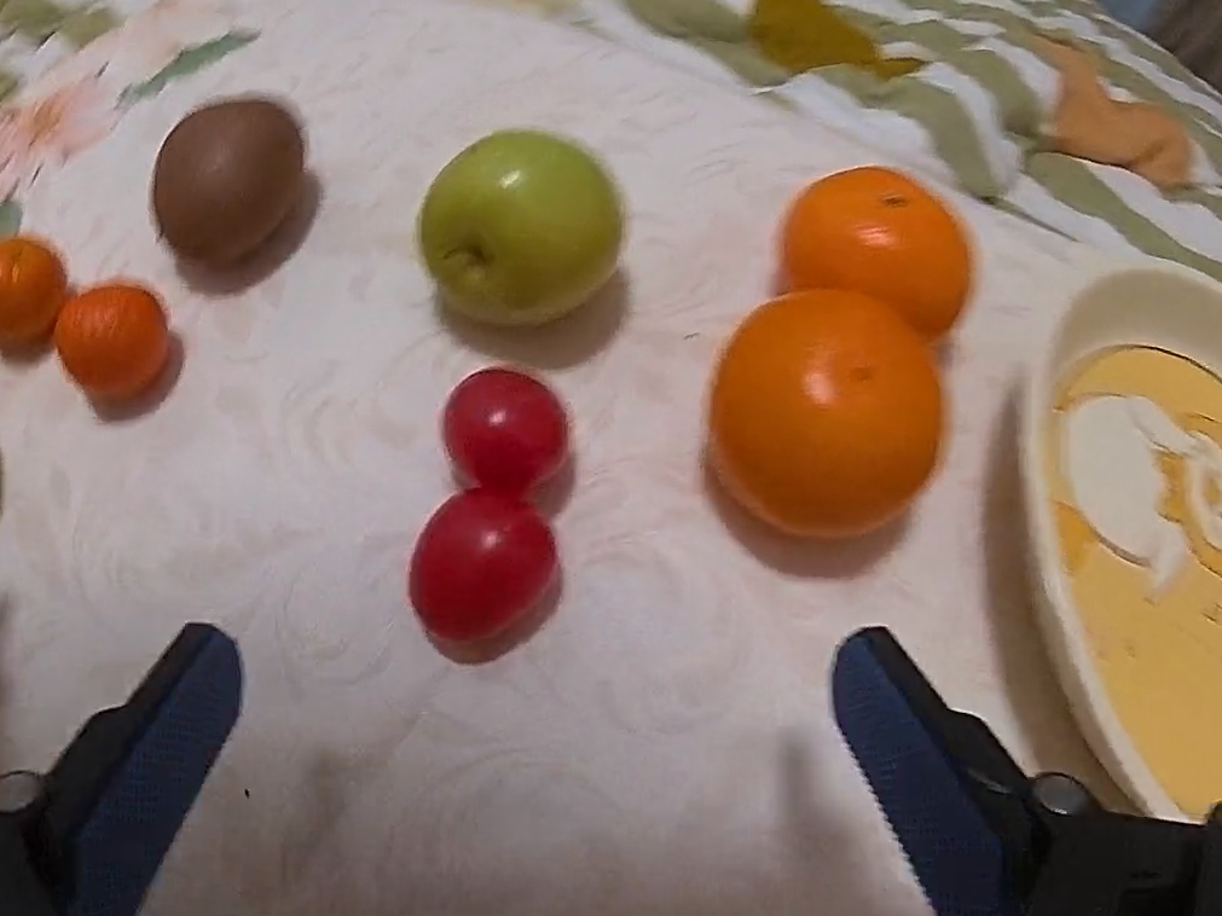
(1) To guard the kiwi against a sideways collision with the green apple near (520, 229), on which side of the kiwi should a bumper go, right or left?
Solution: right
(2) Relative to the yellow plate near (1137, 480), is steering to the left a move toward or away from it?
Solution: away from
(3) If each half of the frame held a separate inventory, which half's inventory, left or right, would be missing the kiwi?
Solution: right
